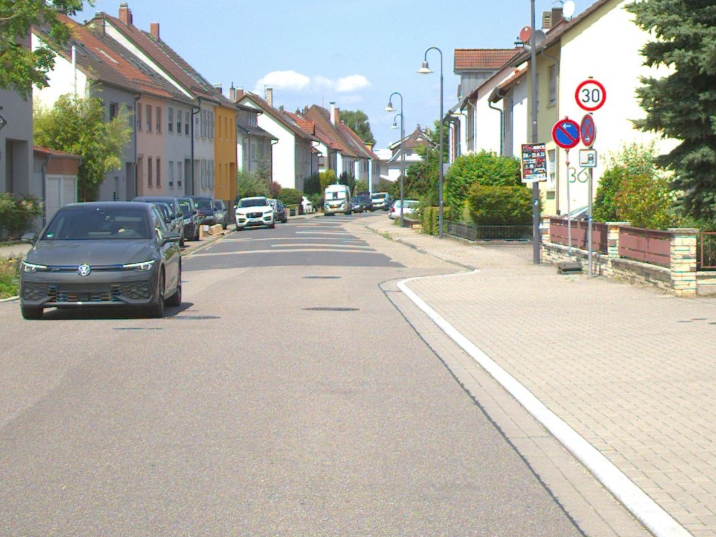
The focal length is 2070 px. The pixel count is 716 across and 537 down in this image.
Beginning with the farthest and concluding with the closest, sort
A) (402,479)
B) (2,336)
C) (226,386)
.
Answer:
(2,336) → (226,386) → (402,479)

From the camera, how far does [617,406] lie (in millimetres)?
15081

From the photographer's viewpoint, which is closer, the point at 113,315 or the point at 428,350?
the point at 428,350

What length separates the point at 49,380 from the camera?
17.6 m

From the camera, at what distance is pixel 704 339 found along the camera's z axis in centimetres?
2116

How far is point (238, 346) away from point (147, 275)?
16.7 ft

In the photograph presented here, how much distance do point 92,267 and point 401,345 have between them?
589cm

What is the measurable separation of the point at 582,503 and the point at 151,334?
42.7 feet

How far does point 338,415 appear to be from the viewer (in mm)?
14813

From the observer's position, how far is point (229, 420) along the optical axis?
46.9ft

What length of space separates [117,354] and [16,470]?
8724 millimetres

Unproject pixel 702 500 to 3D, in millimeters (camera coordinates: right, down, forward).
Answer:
(1746, 1169, 10479)

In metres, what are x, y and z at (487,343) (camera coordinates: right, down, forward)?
(1.37, 0.79, 21.82)

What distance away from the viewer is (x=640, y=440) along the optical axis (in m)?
13.0

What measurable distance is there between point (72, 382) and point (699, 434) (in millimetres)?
6369

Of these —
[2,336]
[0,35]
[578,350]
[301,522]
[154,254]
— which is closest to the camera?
[301,522]

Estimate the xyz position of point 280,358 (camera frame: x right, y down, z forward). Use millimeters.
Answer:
(-736, 848, 19683)

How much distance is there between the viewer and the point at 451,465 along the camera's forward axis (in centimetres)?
1195

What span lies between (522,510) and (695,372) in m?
7.35

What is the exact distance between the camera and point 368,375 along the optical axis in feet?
59.4

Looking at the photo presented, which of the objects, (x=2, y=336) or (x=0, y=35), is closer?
(x=2, y=336)

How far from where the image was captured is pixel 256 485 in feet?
36.4

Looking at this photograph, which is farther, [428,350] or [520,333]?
[520,333]
